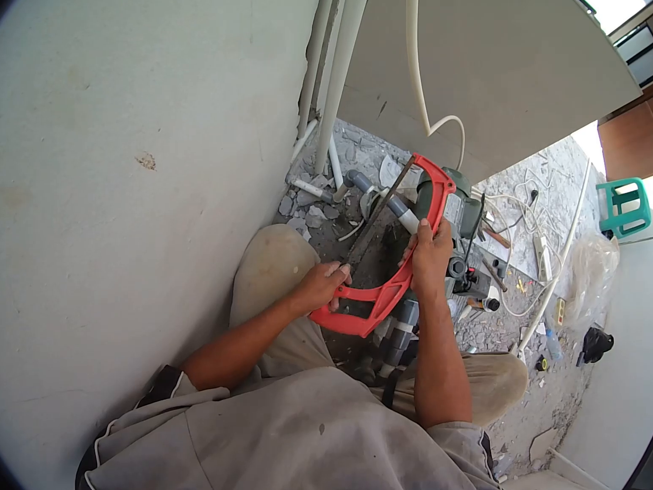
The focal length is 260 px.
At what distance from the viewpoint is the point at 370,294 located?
0.472 meters

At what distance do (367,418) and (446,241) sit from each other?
11.89 inches

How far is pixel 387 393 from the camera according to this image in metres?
0.454

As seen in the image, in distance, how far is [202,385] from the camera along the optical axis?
301 mm

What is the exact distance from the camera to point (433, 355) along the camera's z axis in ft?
1.156

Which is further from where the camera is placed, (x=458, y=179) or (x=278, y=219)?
(x=278, y=219)

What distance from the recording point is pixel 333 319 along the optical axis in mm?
487

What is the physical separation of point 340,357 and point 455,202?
579mm

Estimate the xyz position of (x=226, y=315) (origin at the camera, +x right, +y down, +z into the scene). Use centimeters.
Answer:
(-23.5, 16.4, 56.3)

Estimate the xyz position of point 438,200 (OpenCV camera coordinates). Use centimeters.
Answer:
(20.7, -8.2, 44.9)

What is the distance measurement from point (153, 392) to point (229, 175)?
28.6 centimetres

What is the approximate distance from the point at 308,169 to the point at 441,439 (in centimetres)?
77.8

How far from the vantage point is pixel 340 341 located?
79.5 centimetres

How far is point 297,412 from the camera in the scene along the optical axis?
245 mm

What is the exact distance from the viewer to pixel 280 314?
41.1 cm

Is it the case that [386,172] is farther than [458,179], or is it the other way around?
[386,172]

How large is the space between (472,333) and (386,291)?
646mm

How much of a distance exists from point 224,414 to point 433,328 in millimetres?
319

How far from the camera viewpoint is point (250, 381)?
397 mm

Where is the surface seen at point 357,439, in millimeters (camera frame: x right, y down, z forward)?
(27, 187, 199)
